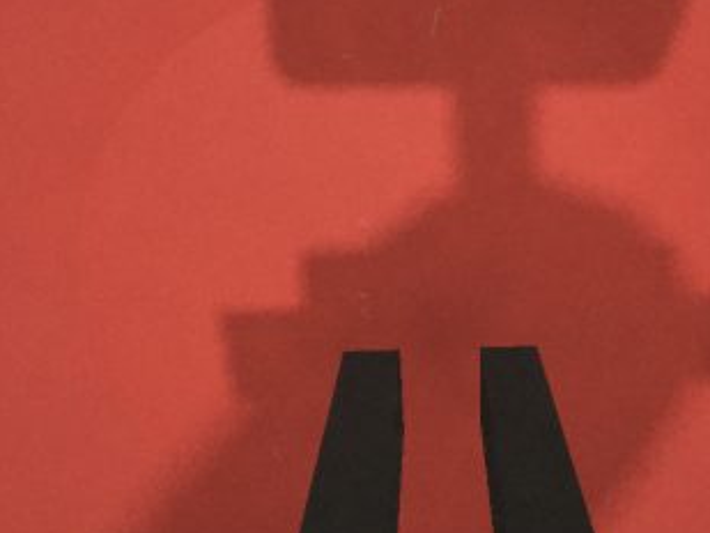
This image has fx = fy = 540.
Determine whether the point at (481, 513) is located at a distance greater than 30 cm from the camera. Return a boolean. false
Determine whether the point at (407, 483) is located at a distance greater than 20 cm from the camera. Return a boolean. false
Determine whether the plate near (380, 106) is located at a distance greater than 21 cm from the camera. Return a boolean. false
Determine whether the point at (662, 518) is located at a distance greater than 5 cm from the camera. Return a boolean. true
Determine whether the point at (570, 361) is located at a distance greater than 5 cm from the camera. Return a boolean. true
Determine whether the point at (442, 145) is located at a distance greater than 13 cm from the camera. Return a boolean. false
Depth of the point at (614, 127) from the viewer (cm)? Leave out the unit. 8.7
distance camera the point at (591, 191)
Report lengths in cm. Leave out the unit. 9.3
